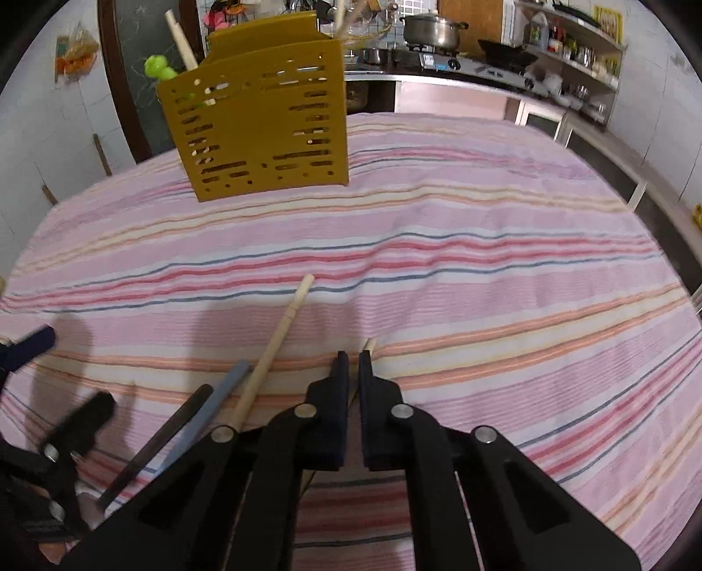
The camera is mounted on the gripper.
is point (256, 356) nearer to camera compared to point (180, 148)
yes
is point (218, 234) nearer to camera compared to point (295, 284)
no
is point (329, 444) nearer to camera compared to point (529, 243)
yes
what depth is point (405, 84) at
(Unit: inches) Tell me briefly.
Looks like 29 inches.
Point (329, 444) to point (180, 148), how far? (Unit: inches) Tell me briefly.
It's about 10 inches.
